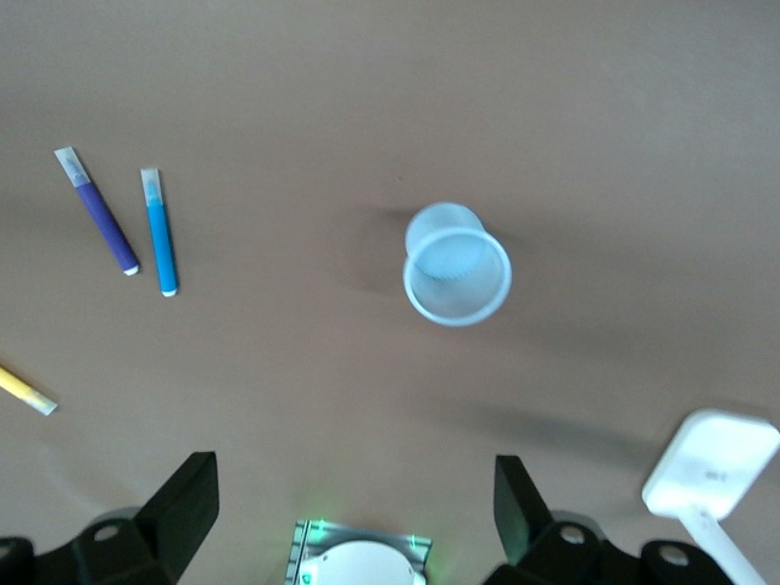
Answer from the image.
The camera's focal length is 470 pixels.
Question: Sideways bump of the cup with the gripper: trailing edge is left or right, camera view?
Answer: Left.

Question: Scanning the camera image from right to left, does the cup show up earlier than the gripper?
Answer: Yes.

